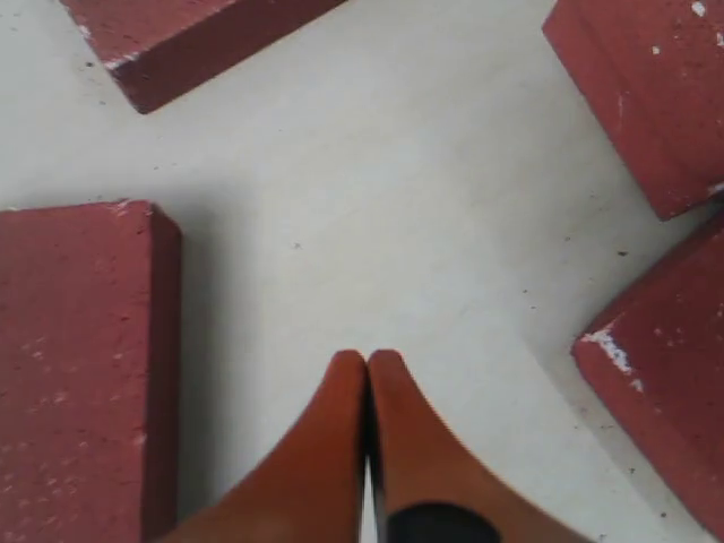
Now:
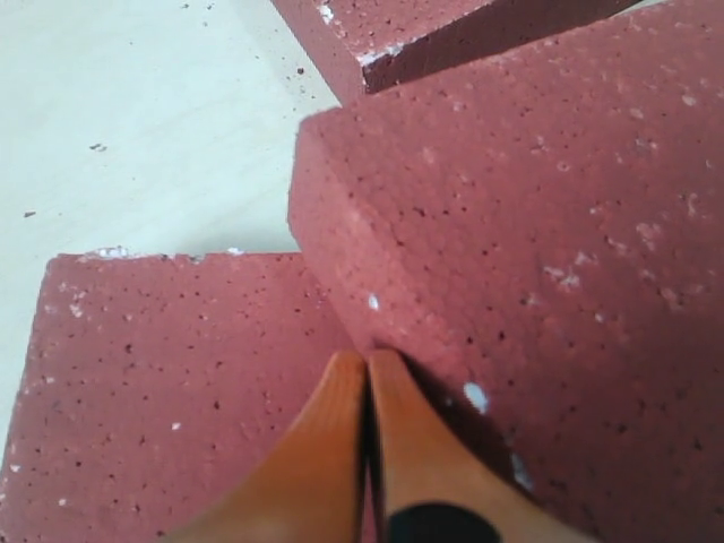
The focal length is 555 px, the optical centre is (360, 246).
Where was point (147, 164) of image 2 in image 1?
out of view
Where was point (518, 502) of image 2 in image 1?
on the gripper
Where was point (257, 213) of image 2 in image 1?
[56, 178]
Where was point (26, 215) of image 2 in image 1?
out of view
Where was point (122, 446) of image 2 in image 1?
out of view
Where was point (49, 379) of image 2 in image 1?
out of view
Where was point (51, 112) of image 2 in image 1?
out of view
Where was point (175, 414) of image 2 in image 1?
out of view
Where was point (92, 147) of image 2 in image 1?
out of view
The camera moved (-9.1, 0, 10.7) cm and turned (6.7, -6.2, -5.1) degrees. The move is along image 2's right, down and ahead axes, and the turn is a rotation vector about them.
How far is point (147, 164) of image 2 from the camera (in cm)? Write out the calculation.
Match in image 1: out of view, so can't triangulate
Depth by eye: about 24.2 cm
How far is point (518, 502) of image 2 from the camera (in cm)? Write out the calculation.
Match in image 1: it moves with the camera, so can't triangulate
Depth by eye: about 6.5 cm
